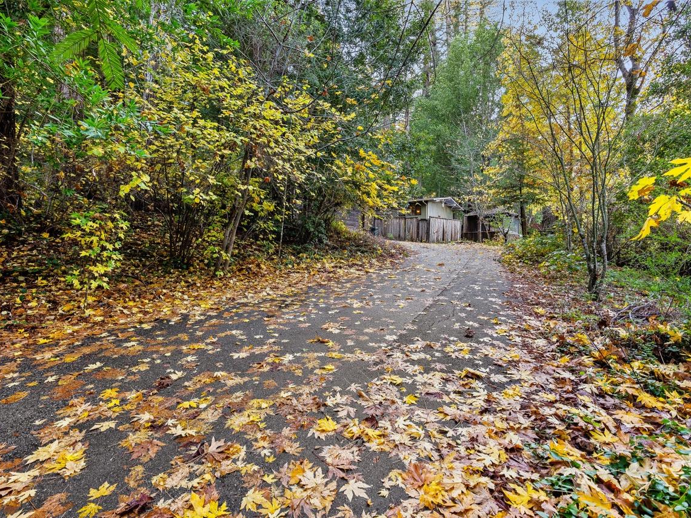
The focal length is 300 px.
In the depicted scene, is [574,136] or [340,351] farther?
[574,136]

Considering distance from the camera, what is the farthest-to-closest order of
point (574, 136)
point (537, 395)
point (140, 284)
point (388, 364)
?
point (574, 136)
point (140, 284)
point (388, 364)
point (537, 395)

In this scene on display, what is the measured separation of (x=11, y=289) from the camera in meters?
4.71

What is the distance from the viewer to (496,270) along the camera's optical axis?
9606 millimetres

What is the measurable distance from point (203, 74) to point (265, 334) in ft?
16.2

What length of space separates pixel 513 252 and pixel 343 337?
10652mm

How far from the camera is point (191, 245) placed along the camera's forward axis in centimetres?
706

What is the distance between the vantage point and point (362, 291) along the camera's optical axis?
7020mm

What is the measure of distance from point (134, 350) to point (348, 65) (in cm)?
916

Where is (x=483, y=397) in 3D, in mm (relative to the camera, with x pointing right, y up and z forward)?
(1276, -1291, 2834)

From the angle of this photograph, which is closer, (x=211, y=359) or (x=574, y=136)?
(x=211, y=359)

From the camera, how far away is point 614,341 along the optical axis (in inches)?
149

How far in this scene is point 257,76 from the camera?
7014 mm

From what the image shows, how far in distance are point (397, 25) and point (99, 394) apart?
1021 cm

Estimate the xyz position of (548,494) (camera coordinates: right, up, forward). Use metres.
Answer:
(1.22, -1.43, 1.86)

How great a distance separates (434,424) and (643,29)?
6.55m

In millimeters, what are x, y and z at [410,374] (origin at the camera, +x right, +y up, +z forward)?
(689, -1251, 3263)

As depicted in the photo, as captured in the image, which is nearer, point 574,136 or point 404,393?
point 404,393

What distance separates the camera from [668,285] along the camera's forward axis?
15.7ft

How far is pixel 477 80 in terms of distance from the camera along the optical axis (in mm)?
23263

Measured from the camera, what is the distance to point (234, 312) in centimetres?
522

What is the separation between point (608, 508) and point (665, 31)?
20.0 ft

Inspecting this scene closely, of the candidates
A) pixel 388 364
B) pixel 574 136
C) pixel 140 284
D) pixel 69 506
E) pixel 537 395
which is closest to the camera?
pixel 69 506
